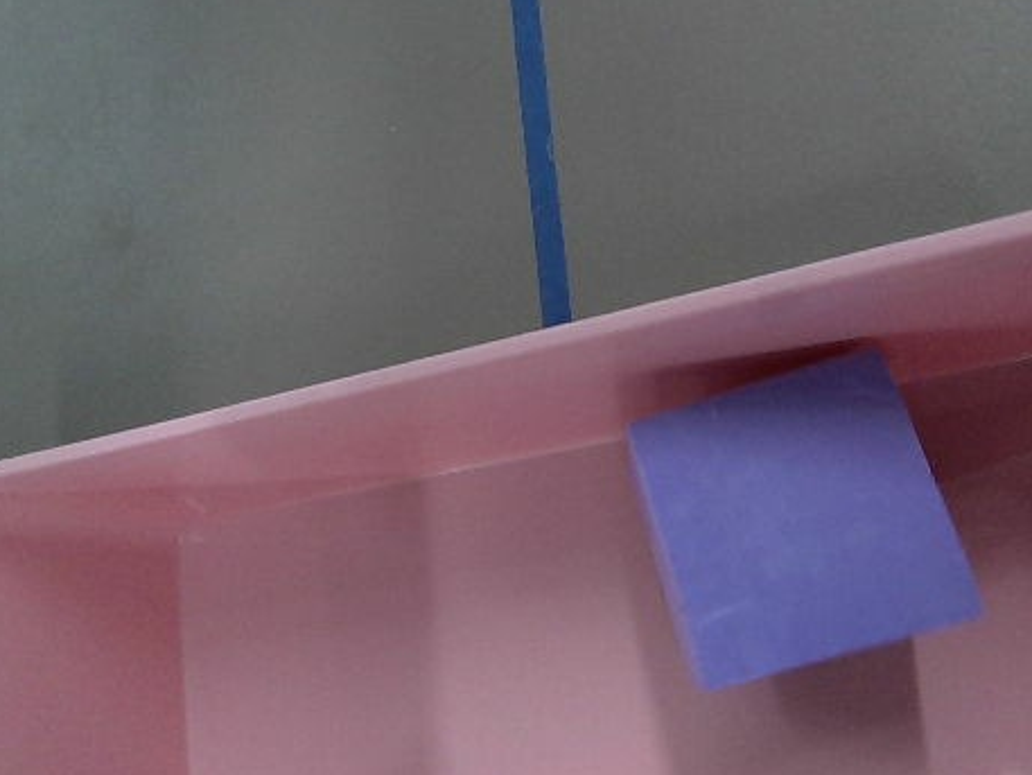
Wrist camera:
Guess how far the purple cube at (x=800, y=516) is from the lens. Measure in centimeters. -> It's about 23.5cm away.
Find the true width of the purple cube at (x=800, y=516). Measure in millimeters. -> It measures about 63mm.
